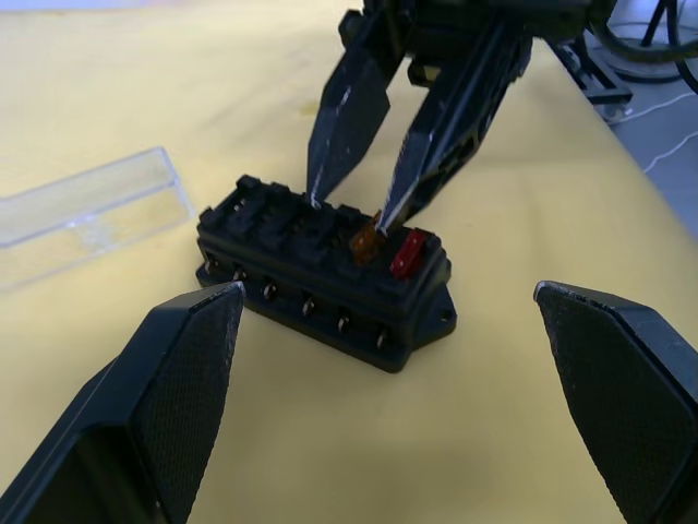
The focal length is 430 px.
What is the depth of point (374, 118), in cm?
15.7
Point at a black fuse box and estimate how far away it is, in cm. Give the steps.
Location: (265, 239)
Edges: (199, 234), (456, 317)
Span in pixels = √((456 − 199)² + (317 − 234)²) = 270 px
True span ≈ 10.2 cm
Depth = focal length × true span / span in pixels = 430 × 10.2 / 270 = 16.2 cm
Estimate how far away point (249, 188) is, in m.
0.171
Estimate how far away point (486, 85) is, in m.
0.124
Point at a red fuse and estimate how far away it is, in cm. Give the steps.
Location: (408, 259)
Edges: (397, 278), (424, 233)
Span in pixels = √((424 − 397)² + (278 − 233)²) = 52 px
True span ≈ 1.8 cm
Depth = focal length × true span / span in pixels = 430 × 1.8 / 52 = 14.9 cm
